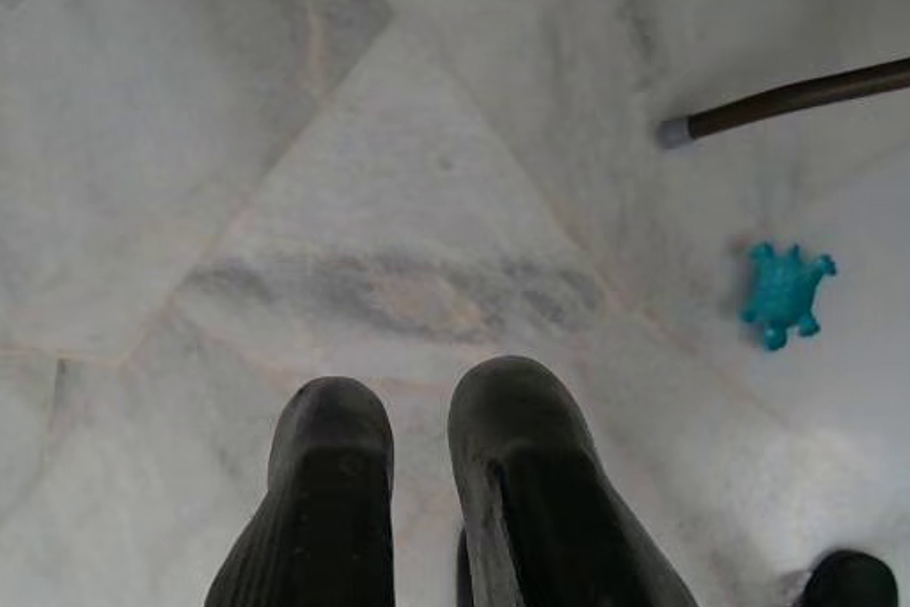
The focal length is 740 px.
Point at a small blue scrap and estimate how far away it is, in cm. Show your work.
Position in the image: (786, 283)
Opposite edges: (781, 346), (796, 246)
Span in the image = √((796 − 781)² + (346 − 246)²) = 101 px
Physical span ≈ 8.7 cm
Distance from the camera = focal length × physical span ÷ span in the image = 740 × 8.7 ÷ 101 = 63.7 cm
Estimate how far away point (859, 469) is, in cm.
60.6
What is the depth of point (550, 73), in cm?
66.0
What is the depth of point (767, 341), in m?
0.619
